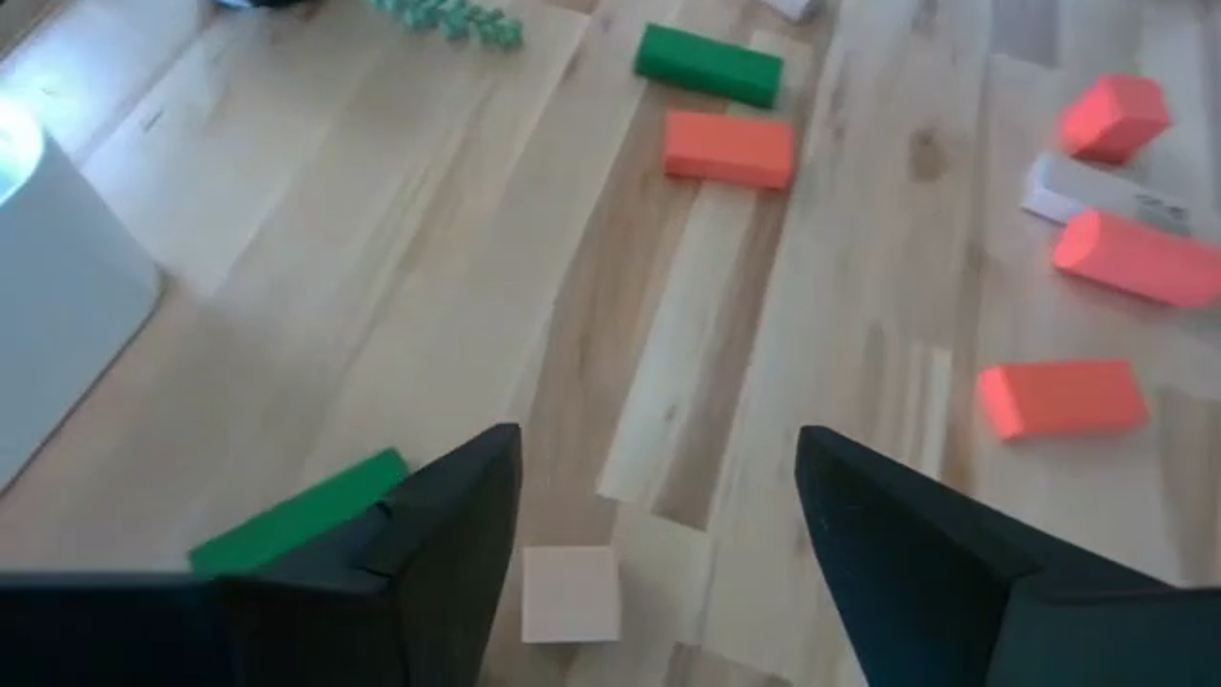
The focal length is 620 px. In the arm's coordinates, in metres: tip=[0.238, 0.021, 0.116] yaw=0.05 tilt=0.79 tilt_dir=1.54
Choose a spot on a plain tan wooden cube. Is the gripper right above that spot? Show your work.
Plain tan wooden cube: at (569, 594)
Going straight down, the gripper lands at: (615, 551)
Gap right in the picture ~ -0.017 m
Gap up in the picture ~ -0.015 m
Picture right, in the arm's axes = (cos(yaw), sin(yaw)) = (cos(0.05), sin(0.05)) = (0.999, 0.050)
Picture up, in the arm's axes = (-sin(yaw), cos(yaw)) = (-0.050, 0.999)
Move = gap right * picture right + gap up * picture up = -0.017 * (0.999, 0.050) + (-0.015) * (-0.050, 0.999) = (-0.016, -0.016) m
Goal = tip + move = (0.238, 0.021) + (-0.016, -0.016) = (0.222, 0.005) m
Distance to move = sqrt((-0.016)**2 + (-0.016)**2) = 0.023 m
Lined up (within 0.02 m)? 0.023 >= 0.02, so no
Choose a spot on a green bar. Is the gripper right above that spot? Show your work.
Green bar: at (689, 60)
Going straight down, the gripper lands at: (615, 551)
Gap right in the picture ~ 0.038 m
Gap up in the picture ~ 0.239 m
Picture right, in the arm's axes = (cos(yaw), sin(yaw)) = (cos(0.05), sin(0.05)) = (0.999, 0.050)
Picture up, in the arm's axes = (-sin(yaw), cos(yaw)) = (-0.050, 0.999)
Move = gap right * picture right + gap up * picture up = 0.038 * (0.999, 0.050) + 0.239 * (-0.050, 0.999) = (0.026, 0.241) m
Goal = tip + move = (0.238, 0.021) + (0.026, 0.241) = (0.264, 0.262) m
Distance to move = sqrt(0.026**2 + 0.241**2) = 0.242 m
Lined up (within 0.02 m)? 0.242 >= 0.02, so no
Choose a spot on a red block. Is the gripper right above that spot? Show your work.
Red block: at (1117, 117)
Going straight down, the gripper lands at: (615, 551)
Gap right in the picture ~ 0.250 m
Gap up in the picture ~ 0.205 m
Picture right, in the arm's axes = (cos(yaw), sin(yaw)) = (cos(0.05), sin(0.05)) = (0.999, 0.050)
Picture up, in the arm's axes = (-sin(yaw), cos(yaw)) = (-0.050, 0.999)
Move = gap right * picture right + gap up * picture up = 0.250 * (0.999, 0.050) + 0.205 * (-0.050, 0.999) = (0.239, 0.217) m
Goal = tip + move = (0.238, 0.021) + (0.239, 0.217) = (0.477, 0.238) m
Distance to move = sqrt(0.239**2 + 0.217**2) = 0.323 m
Lined up (within 0.02 m)? 0.323 >= 0.02, so no
